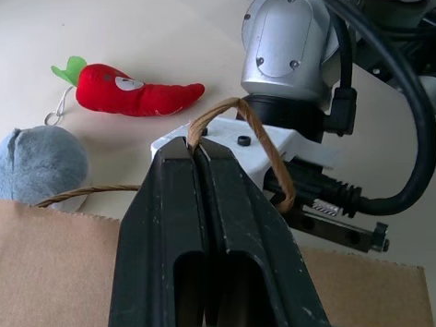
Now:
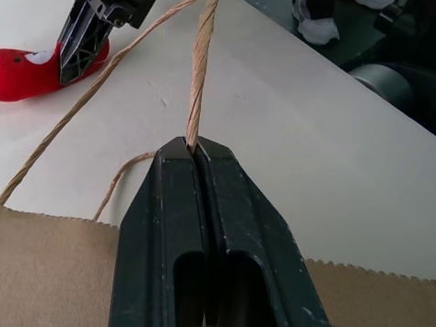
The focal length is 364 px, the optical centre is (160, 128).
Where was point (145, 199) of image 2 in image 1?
on the gripper
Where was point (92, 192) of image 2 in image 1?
hidden
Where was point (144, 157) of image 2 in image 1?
hidden
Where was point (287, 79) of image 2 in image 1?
hidden
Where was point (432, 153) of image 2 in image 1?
out of view
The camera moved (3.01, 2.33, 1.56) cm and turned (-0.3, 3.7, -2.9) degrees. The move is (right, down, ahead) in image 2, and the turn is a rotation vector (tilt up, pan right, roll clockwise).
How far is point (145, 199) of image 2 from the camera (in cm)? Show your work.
Same point in image 1: it moves with the camera, so can't triangulate
Depth: about 7.1 cm
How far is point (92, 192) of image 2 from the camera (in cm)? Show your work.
Same point in image 1: hidden, so can't triangulate
Depth: about 22.4 cm
